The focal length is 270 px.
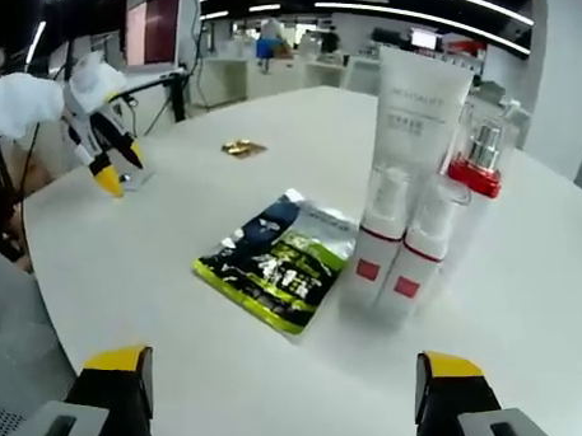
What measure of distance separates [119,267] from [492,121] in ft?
1.08

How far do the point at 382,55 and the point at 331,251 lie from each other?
17.7cm

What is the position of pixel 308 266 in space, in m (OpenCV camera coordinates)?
(0.016, 0.043, 0.238)

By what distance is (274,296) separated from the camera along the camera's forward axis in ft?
0.69

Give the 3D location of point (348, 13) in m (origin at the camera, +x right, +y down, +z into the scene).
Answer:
(1.136, -3.901, 3.934)

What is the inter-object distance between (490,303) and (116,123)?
540 mm

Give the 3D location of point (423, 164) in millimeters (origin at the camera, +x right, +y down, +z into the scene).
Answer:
(85, -35, 156)

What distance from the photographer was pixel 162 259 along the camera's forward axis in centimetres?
24.0

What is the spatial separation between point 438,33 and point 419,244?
18.965 ft

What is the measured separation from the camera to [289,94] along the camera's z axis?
881 mm

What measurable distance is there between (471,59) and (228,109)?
18.311 ft

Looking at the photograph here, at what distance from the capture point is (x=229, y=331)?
0.611ft

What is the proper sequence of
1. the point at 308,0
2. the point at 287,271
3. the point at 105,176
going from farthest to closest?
the point at 308,0
the point at 105,176
the point at 287,271

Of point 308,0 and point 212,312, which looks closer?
point 212,312

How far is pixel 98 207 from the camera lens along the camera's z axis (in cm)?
30.7

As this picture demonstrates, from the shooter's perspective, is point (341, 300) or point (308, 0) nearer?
point (341, 300)

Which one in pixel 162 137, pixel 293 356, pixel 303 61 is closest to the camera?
pixel 293 356

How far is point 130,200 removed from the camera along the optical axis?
0.32m

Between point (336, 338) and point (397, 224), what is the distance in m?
0.10

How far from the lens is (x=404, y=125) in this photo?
15.2 centimetres

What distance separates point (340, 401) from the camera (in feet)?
0.48

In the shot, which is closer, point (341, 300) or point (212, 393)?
point (212, 393)

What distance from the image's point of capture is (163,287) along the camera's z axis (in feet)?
0.70
